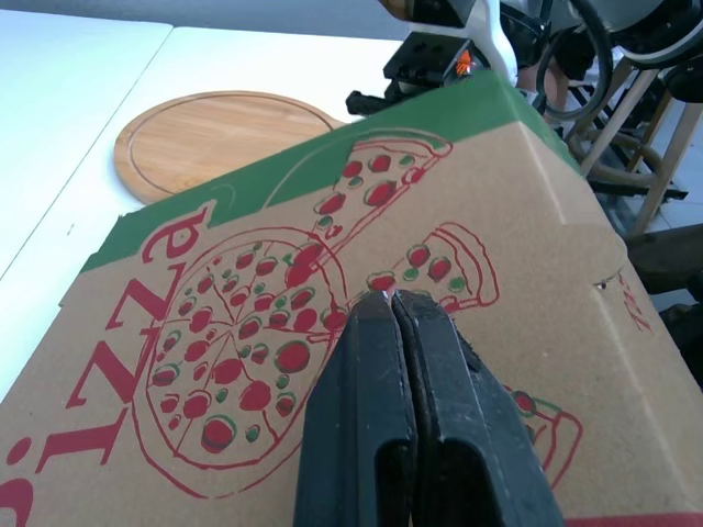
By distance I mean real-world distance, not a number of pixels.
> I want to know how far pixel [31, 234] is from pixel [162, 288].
Looks like 19.2 centimeters.
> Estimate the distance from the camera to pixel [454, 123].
Somewhere near 16.2 centimeters.
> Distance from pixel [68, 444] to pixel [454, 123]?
Close to 17.3 centimeters.
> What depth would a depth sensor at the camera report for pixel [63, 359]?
16.9 centimeters.
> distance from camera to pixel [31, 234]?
Roughly 29.4 centimeters from the viewpoint.
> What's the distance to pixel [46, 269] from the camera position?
Depth: 27.6 centimeters.
